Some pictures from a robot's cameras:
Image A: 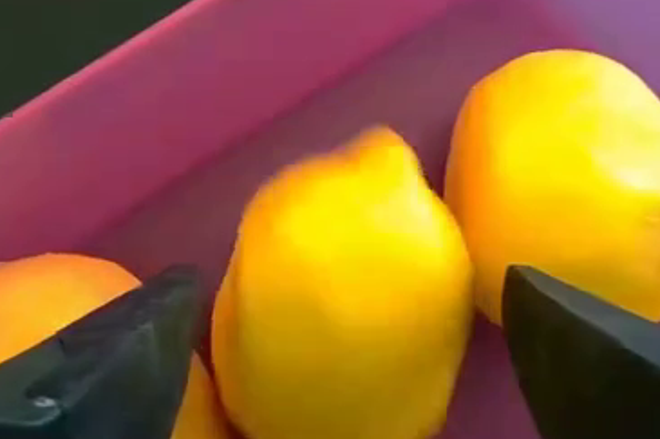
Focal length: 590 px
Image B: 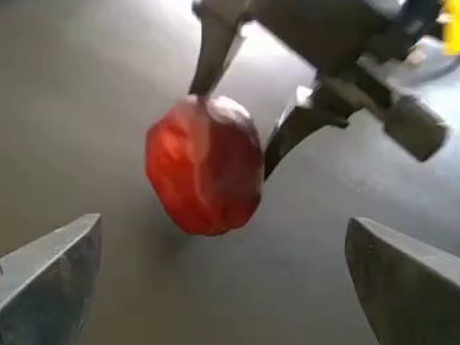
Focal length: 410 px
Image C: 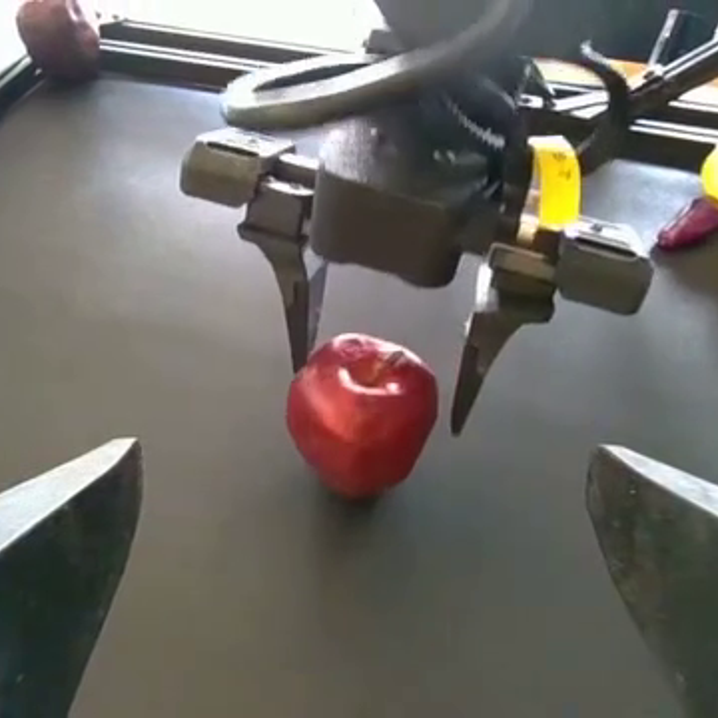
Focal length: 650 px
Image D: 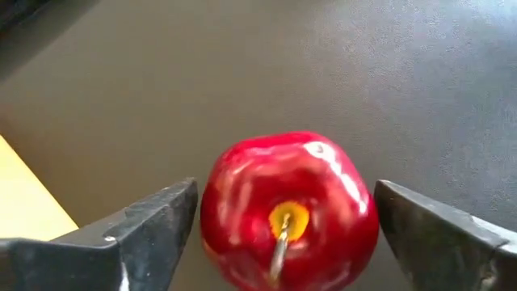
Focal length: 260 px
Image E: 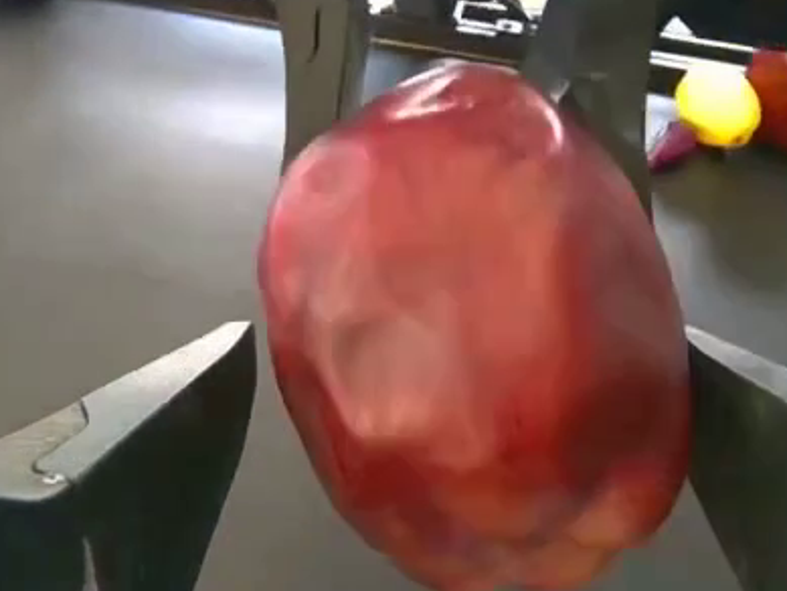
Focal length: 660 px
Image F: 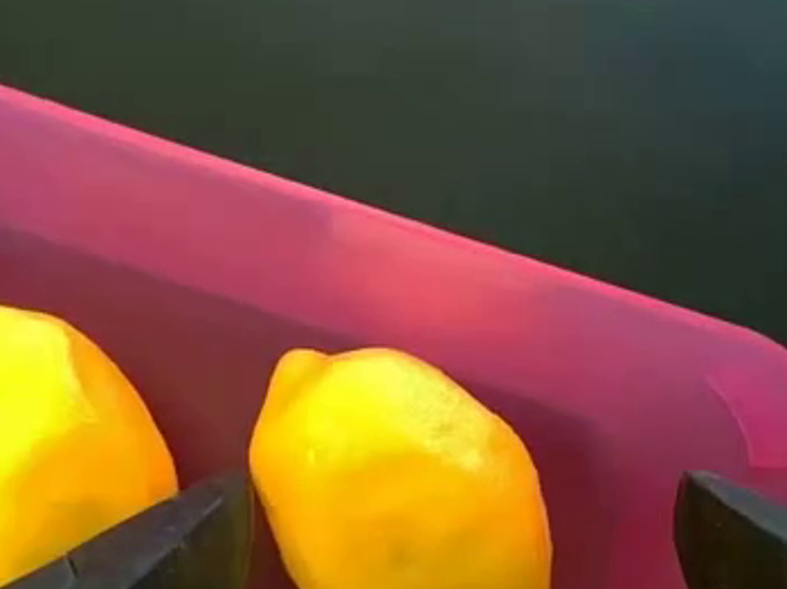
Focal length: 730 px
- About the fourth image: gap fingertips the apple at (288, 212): 2 centimeters
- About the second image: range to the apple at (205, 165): 21 centimeters
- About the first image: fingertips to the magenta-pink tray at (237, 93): 6 centimeters
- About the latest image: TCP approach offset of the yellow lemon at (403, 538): 1 centimeter
